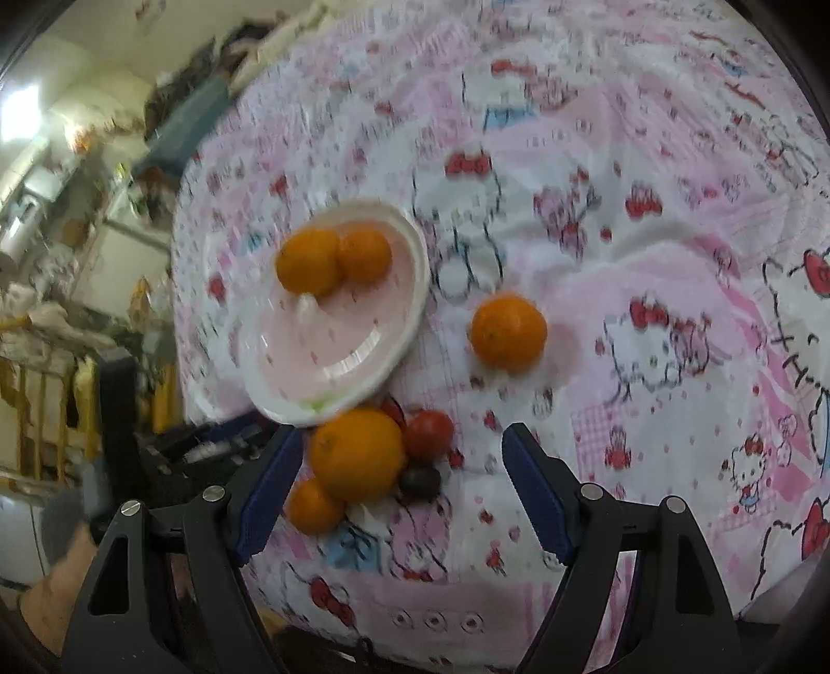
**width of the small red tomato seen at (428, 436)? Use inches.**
1.1 inches.

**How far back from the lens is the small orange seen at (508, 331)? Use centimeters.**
15.5 centimeters.

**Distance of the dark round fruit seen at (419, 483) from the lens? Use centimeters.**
17.4 centimeters.

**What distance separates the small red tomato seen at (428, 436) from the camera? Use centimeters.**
17.6 centimeters.

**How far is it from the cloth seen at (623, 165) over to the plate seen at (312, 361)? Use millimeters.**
289 millimeters.

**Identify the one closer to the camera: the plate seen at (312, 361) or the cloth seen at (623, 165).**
The cloth.

